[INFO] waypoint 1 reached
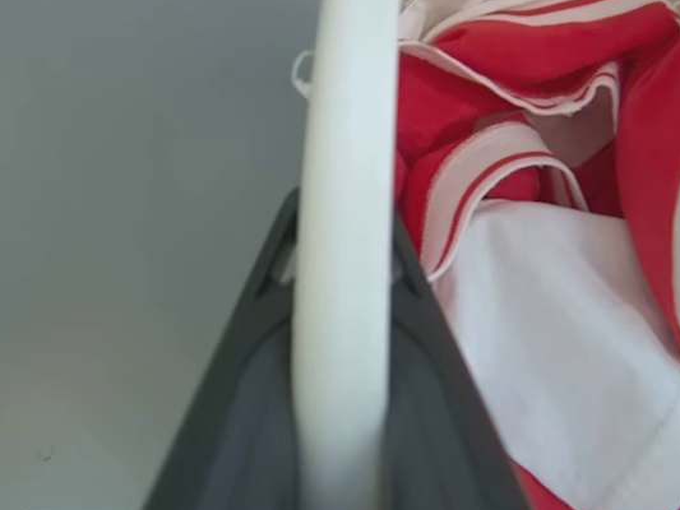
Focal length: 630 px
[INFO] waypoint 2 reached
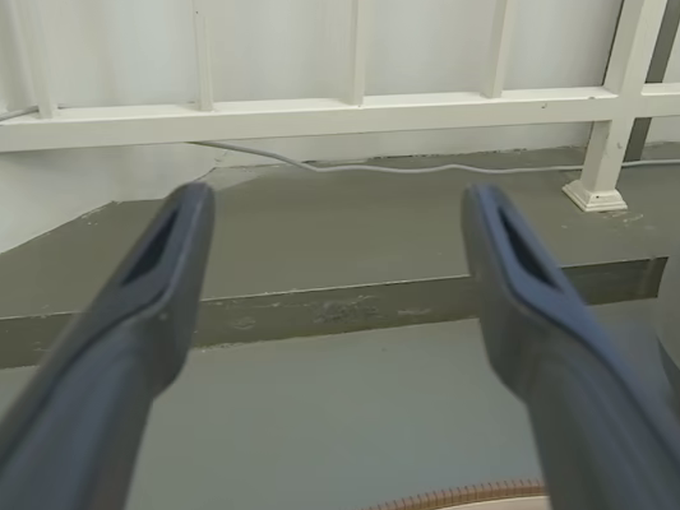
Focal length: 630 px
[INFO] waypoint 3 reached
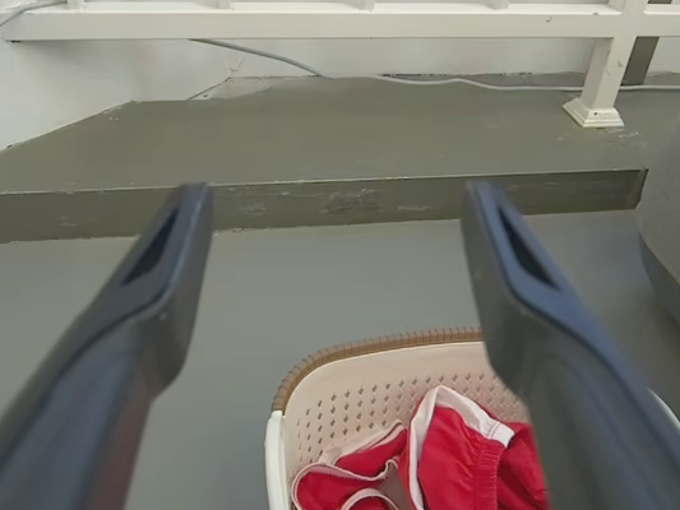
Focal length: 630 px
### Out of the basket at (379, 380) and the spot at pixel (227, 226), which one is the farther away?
the spot at pixel (227, 226)

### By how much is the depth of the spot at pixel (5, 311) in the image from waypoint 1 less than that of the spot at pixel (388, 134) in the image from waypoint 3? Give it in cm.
71.3 centimeters

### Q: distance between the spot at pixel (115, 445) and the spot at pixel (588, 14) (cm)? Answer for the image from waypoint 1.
22.1 centimeters

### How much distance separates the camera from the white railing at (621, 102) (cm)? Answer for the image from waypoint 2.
88.4 centimeters

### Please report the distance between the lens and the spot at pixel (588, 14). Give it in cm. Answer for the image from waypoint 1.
18.0 centimeters

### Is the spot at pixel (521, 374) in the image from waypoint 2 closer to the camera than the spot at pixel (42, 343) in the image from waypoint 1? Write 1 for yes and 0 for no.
1

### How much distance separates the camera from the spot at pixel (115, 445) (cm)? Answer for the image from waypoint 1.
24.0 centimeters

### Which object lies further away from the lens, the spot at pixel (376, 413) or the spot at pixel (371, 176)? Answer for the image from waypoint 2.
the spot at pixel (371, 176)

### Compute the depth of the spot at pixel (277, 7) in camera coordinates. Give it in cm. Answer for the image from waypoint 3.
81.4 centimeters

